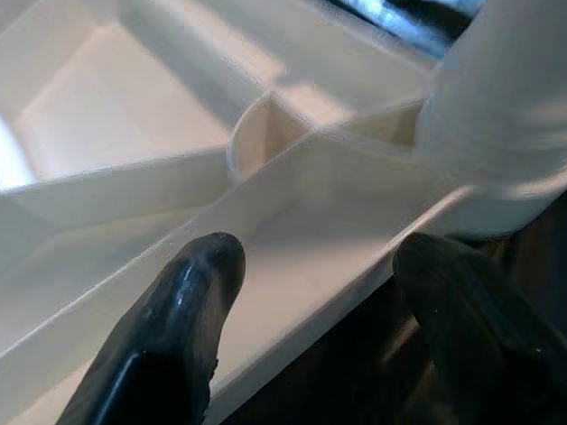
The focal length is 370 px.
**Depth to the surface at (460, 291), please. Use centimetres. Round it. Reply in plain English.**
Its depth is about 7 centimeters.

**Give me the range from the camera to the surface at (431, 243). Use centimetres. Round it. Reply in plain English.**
Roughly 7 centimeters.

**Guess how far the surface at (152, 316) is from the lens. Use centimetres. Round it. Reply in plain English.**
About 6 centimeters.

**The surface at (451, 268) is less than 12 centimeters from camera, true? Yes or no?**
yes

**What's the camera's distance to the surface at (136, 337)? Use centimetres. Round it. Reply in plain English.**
It's roughly 6 centimeters from the lens.

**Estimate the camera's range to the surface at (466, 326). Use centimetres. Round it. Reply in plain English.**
Looks like 7 centimeters.

